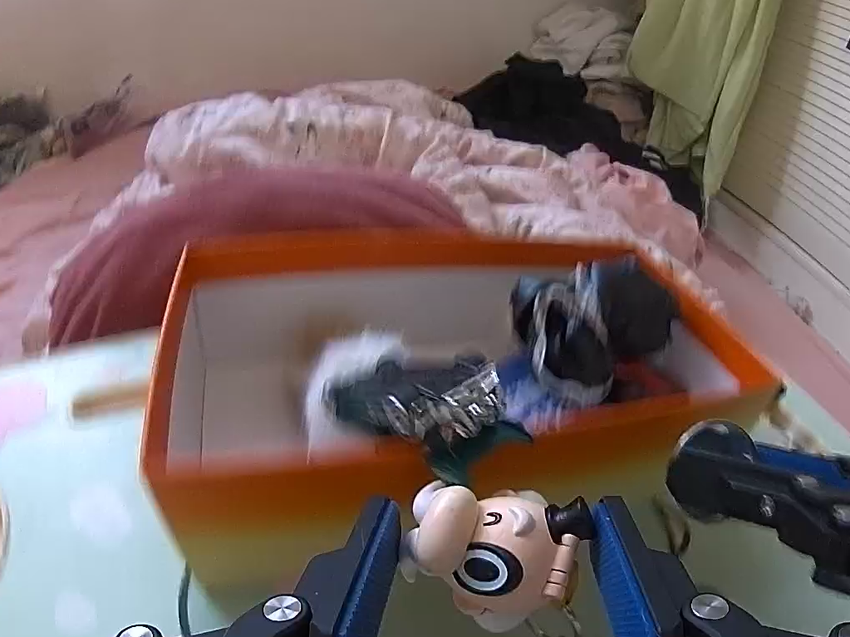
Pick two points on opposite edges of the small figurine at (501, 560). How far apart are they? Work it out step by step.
Actual span ≈ 4.0 cm
Edge pixels: (402, 549), (573, 568)
Span in the image = √((573 − 402)² + (568 − 549)²) = 172 px
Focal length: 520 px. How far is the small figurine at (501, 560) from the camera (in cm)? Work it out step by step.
Depth = focal length × actual span ÷ span in the image = 520 × 4.0 ÷ 172 = 12.1 cm
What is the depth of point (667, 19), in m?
0.944
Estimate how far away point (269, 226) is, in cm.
29.8
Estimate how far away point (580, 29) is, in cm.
102.4
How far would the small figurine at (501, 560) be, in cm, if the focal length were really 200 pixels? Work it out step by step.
Depth = focal length × actual span ÷ span in the image = 200 × 4.0 ÷ 172 = 4.7 cm
